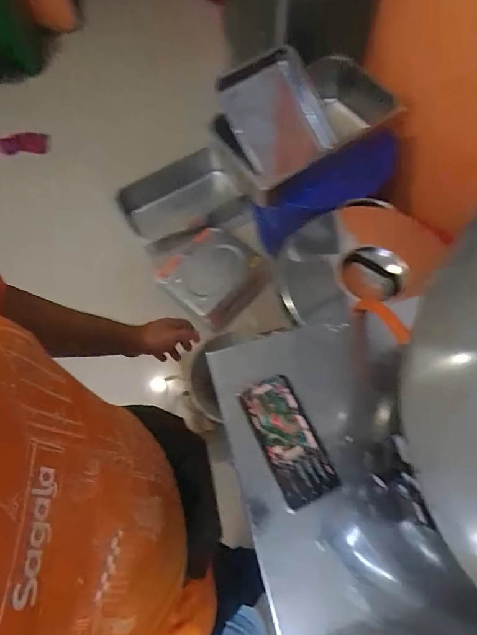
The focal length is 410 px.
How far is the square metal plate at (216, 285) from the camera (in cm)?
153.2
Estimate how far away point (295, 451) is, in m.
0.528
